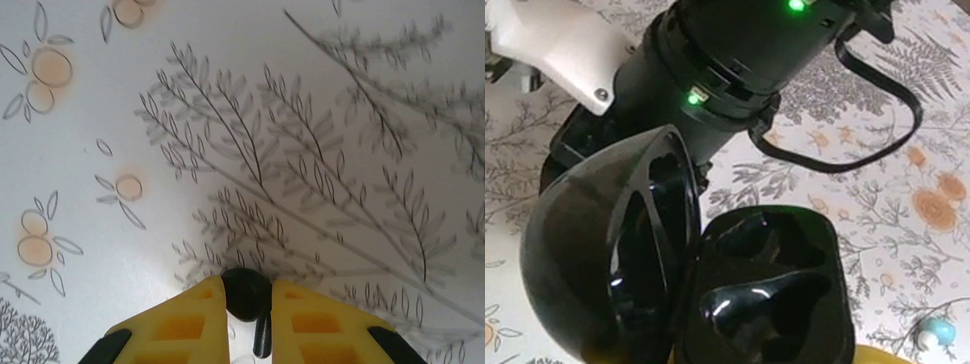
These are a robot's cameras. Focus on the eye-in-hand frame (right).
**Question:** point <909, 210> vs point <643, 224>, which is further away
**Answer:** Point <909, 210> is the farther one.

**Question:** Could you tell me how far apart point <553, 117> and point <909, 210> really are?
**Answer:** About 26.7 centimeters.

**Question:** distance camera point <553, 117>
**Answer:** Around 39.3 centimeters.

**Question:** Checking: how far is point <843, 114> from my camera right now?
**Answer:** It's 51.1 centimeters away.

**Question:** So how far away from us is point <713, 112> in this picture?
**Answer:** Point <713, 112> sits about 24.9 centimeters away.

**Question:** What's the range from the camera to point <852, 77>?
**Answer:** 55.2 centimeters, roughly.

